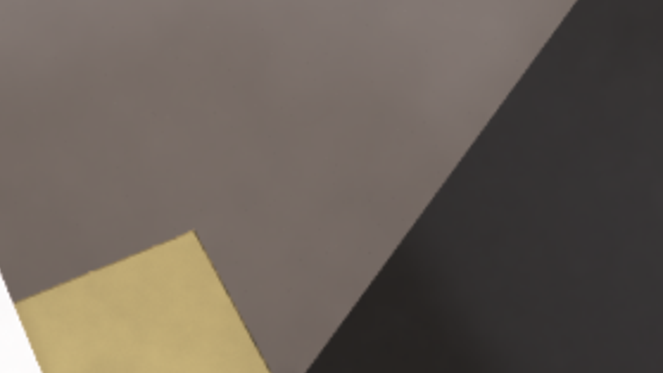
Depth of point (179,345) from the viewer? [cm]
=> 43.1 cm
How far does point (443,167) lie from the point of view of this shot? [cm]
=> 149.4 cm
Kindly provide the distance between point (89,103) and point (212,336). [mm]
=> 1028 mm
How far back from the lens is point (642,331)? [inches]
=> 22.0 in
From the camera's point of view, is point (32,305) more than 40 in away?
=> no
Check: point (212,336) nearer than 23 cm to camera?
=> no
